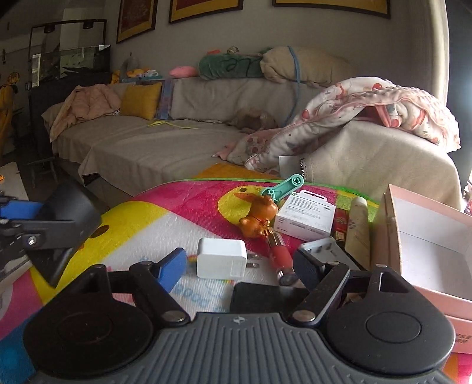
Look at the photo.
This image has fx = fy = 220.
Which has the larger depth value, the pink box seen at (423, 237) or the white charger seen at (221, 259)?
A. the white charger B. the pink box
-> B
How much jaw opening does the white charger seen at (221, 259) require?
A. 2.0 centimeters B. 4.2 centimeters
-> B
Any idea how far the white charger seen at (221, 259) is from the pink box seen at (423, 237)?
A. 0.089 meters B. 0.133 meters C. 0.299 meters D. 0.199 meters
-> C
